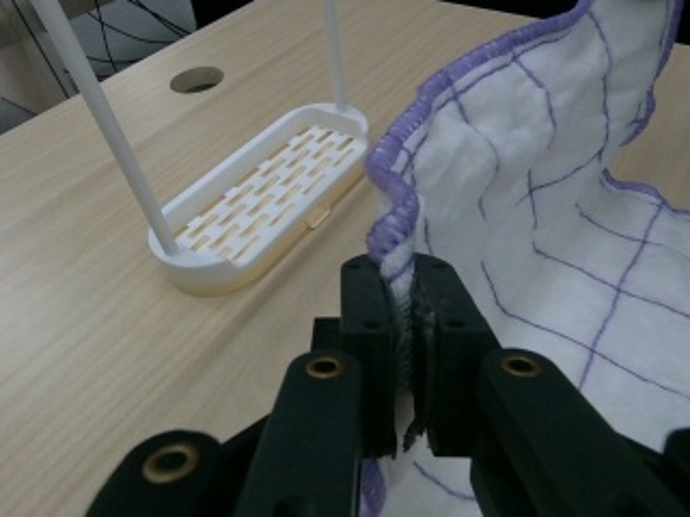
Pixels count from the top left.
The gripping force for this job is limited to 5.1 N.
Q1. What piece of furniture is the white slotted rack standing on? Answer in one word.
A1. Table

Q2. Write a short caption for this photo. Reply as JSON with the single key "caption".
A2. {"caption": "A black robot gripper holds a white cloth with purple stitching above a wooden table, near a white slotted rack."}

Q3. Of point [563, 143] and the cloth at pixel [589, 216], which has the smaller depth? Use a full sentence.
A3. When point [563, 143] and the cloth at pixel [589, 216] are compared by distance to the camera, the closer is point [563, 143].

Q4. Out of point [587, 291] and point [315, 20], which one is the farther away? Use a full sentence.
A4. In this photo, of point [587, 291] and point [315, 20], the more distant one is point [315, 20].

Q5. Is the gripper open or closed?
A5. The gripper is closed on the edge of the cloth.

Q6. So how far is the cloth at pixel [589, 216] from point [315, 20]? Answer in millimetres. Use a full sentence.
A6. The 3D distance between the cloth at pixel [589, 216] and point [315, 20] comes to 370 millimetres.

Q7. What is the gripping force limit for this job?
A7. It is 5.1 N.

